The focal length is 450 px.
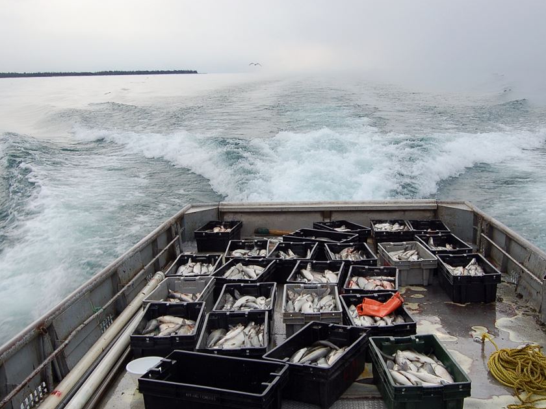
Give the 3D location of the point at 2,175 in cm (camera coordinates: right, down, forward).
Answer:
(-1059, -113, 1790)

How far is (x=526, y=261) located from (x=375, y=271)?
2.11 m

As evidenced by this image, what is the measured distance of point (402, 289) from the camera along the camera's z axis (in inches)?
243

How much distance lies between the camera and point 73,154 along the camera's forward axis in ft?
70.6

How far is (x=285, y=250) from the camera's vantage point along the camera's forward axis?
7.17 metres

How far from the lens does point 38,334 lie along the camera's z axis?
13.7ft

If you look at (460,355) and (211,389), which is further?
(460,355)

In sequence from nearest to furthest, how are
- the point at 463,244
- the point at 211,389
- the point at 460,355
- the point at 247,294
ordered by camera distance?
the point at 211,389
the point at 460,355
the point at 247,294
the point at 463,244

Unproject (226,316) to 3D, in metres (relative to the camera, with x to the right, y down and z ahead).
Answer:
(-0.50, 1.20, 4.81)

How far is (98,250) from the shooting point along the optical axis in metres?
12.2

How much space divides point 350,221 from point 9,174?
15262 millimetres

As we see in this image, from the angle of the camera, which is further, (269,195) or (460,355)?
(269,195)

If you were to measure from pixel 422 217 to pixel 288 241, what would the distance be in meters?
2.76

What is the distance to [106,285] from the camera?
5.75 metres

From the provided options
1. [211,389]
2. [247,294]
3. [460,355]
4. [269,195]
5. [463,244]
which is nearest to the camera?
[211,389]

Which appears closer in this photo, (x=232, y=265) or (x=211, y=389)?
(x=211, y=389)

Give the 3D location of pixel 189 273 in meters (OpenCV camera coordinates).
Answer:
(-1.19, 0.99, 6.45)

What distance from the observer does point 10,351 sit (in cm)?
375

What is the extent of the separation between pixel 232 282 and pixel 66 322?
6.34 ft

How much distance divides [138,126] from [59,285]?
19.1 meters

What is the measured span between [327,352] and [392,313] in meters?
1.05

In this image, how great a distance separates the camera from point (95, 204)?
15015mm

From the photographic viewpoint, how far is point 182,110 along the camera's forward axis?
32984 millimetres
